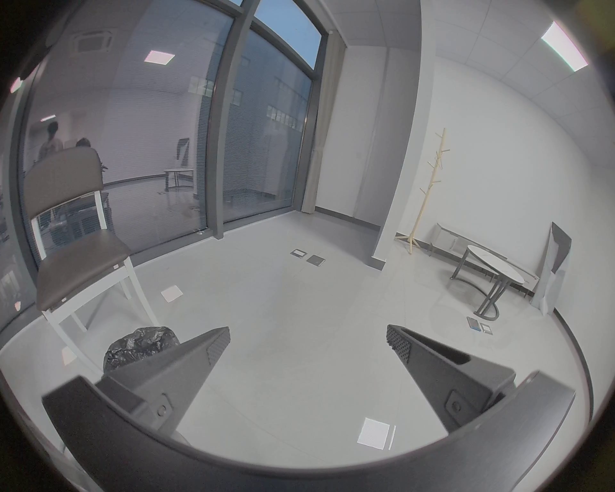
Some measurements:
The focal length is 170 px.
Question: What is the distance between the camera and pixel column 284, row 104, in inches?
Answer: About 62.4 inches from the camera.

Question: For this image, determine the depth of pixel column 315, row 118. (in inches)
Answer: Close to 78.4 inches.

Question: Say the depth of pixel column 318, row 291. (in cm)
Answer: Somewhere near 105.3 centimetres.

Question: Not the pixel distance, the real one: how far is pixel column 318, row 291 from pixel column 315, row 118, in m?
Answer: approx 2.291 metres

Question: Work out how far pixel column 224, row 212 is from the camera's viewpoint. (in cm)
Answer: The camera is 151.8 centimetres from pixel column 224, row 212.

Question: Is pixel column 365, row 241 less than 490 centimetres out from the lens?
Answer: Yes

